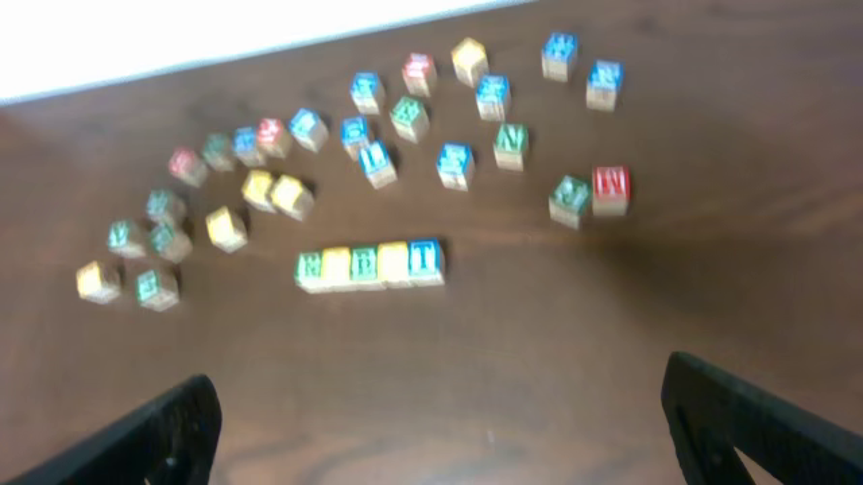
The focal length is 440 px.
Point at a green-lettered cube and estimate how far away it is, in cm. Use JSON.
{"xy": [157, 291], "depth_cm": 49.3}
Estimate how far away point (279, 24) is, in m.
0.63
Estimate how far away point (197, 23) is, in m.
0.63
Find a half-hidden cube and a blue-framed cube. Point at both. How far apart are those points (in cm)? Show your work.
Half-hidden cube: pixel (571, 196), depth ≈ 40.5 cm
Blue-framed cube: pixel (607, 73), depth ≈ 44.8 cm
Gap in the image plane ≈ 14.1 cm
Depth gap = 44.8 - 40.5 = 4.3 cm
Total distance = √(gap in the image plane² + depth gap²) = √(14.1² + 4.3²) = 14.7 cm
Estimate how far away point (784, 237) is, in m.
0.37
